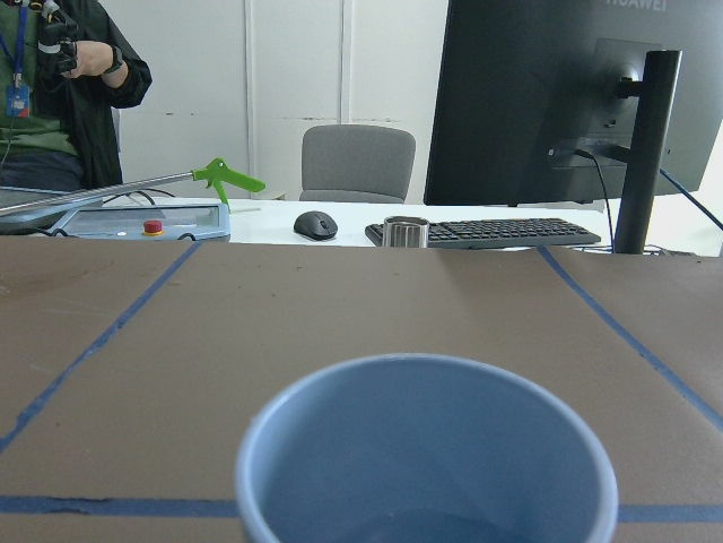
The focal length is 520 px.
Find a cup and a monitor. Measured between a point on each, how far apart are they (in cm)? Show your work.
Cup: pixel (390, 447), depth: about 16.6 cm
Monitor: pixel (546, 79), depth: about 65.4 cm
Difference across the image: about 36.8 cm
Depth difference = 65.4 - 16.6 = 48.8 cm
Distance = sqrt(difference across the image^2 + depth difference^2) = sqrt(36.8^2 + 48.8^2) = 61.1 cm
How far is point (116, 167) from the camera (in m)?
1.661
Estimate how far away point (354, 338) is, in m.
0.394
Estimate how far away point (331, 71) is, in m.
2.335
